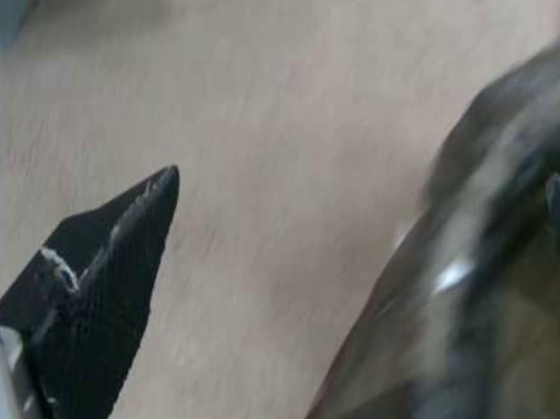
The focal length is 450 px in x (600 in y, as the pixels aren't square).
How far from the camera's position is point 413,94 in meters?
0.420

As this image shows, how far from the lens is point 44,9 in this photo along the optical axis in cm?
42.5

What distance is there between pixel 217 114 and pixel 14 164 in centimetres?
16.7

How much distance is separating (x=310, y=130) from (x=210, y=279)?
13.3 centimetres

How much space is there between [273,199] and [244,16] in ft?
0.489

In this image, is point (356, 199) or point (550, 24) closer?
point (356, 199)

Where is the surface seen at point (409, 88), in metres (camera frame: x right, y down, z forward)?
(0.127, -0.088, 0.422)

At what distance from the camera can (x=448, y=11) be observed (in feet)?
1.479

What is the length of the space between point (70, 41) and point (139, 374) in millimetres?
238

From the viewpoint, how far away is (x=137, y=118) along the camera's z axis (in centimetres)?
39.8

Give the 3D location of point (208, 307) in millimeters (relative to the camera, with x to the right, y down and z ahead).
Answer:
(-55, 57, 354)

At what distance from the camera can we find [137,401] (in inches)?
13.13

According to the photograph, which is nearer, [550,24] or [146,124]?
[146,124]

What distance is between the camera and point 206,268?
0.363 meters

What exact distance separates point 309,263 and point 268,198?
0.180 ft

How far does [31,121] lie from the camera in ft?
1.286

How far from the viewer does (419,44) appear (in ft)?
1.436

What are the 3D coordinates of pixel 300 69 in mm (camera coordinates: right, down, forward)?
(20, -101, 422)

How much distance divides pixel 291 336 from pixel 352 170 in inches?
4.83

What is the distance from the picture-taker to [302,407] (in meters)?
0.338
